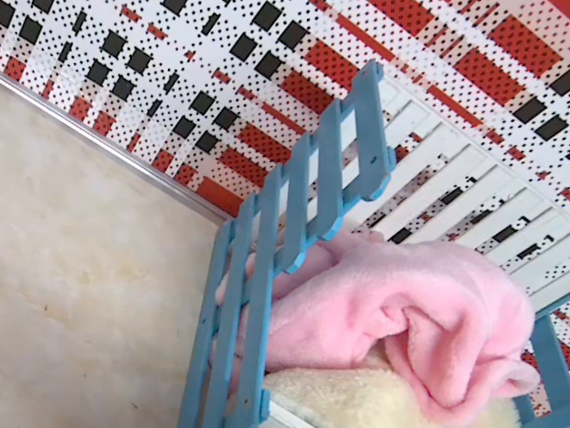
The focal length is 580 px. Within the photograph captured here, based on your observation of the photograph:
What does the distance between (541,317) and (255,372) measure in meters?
0.374

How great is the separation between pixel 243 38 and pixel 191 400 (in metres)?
0.332

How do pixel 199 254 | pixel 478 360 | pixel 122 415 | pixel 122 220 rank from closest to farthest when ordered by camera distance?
pixel 122 415, pixel 478 360, pixel 122 220, pixel 199 254

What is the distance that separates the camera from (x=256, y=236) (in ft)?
1.869

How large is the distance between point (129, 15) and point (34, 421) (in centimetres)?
38.3

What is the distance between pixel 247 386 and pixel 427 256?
0.523 feet

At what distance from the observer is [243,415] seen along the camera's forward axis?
38.4 cm

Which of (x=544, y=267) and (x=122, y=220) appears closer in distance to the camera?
(x=122, y=220)

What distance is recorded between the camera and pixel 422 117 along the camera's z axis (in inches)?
22.04

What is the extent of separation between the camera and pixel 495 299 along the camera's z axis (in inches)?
19.18

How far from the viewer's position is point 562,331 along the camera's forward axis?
0.872 metres

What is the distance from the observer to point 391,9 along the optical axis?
0.606 metres

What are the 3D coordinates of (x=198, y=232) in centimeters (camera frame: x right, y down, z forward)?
(-9.1, 1.8, 62.8)

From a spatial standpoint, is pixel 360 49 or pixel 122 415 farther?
pixel 360 49

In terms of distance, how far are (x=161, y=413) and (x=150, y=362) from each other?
0.145 ft

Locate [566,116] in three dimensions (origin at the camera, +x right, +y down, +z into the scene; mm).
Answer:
(244, -76, 683)

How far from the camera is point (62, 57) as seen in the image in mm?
594

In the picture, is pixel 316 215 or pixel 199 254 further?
pixel 199 254

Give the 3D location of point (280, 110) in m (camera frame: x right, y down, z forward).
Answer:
(-0.012, -0.097, 0.656)

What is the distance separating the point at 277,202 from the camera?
558mm

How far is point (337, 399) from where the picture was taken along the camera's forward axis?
42.0 cm

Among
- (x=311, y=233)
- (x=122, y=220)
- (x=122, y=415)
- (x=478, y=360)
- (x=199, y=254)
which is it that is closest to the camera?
(x=122, y=415)

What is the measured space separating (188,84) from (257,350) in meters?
0.313
